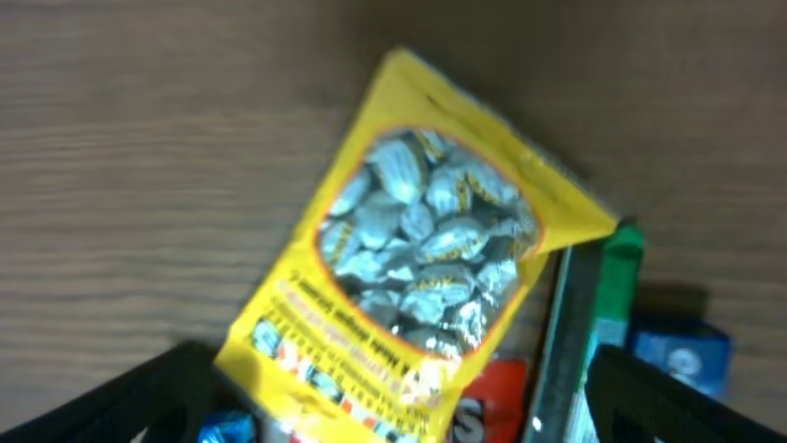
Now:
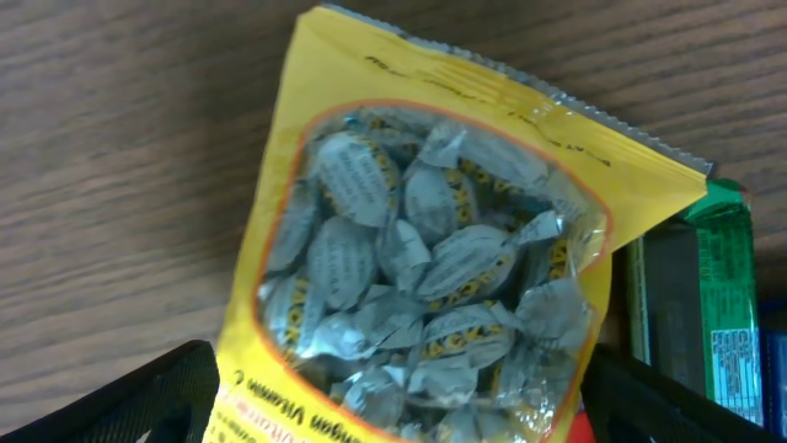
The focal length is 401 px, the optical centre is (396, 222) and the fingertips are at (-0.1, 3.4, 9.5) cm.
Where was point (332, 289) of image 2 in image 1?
[369, 235]
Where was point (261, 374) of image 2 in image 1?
[309, 277]
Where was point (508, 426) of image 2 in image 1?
[455, 342]
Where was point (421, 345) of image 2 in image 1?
[415, 281]
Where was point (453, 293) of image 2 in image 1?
[442, 254]
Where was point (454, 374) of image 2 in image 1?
[431, 304]
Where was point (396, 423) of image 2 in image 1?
[389, 324]
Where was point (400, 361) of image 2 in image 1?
[398, 289]
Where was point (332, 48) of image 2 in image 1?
[407, 84]
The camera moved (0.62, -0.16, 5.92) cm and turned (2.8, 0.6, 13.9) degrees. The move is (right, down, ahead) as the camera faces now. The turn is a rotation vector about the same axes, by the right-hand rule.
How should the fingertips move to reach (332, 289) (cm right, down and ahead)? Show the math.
Match in image 1: (369, 235)
Lens distortion: small
With the camera's turn undone = (369, 235) rotated by (-2.8, -0.6, -13.9) degrees = (371, 261)
Shift in x = 371 - 332 = 39 px
Pixels from centre = 371 - 396 = -25 px
Depth = (focal length * move right - pixels from centre * move ahead) / shift = (401 * 0.62 - (-25) * 5.92) / 39 = (248.62 - (-148)) / 39 = 396.62 / 39 = 10.2 cm
Right of the camera = (x - centre x) * depth / focal length = (332 - 396) * 10.2 / 401 = -1.6 cm
Down from the camera = (y - centre y) * depth / focal length = (289 - 222) * 10.2 / 401 = 1.7 cm
From the fingertips = (right, down, depth) - fingertips = (-1.6, 1.7, 10.2) - (-0.1, 3.4, 9.5) = (-1.5, -1.7, 0.7) cm
Between the fingers? maybe
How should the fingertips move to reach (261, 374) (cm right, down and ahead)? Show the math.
Match in image 1: (309, 277)
Lens distortion: small
With the camera's turn undone = (309, 277) rotated by (-2.8, -0.6, -13.9) degrees = (322, 317)
Shift in x = 322 - 261 = 61 px
Pixels from centre = 322 - 396 = -74 px
Depth = (focal length * move right - pixels from centre * move ahead) / shift = (401 * 0.62 - (-74) * 5.92) / 61 = (248.62 - (-438.08)) / 61 = 686.7 / 61 = 11.3 cm
Right of the camera = (x - centre x) * depth / focal length = (261 - 396) * 11.3 / 401 = -3.8 cm
Down from the camera = (y - centre y) * depth / focal length = (374 - 222) * 11.3 / 401 = 4.3 cm
From the fingertips = (right, down, depth) - fingertips = (-3.8, 4.3, 11.3) - (-0.1, 3.4, 9.5) = (-3.7, 0.9, 1.8) cm
Between the fingers? maybe
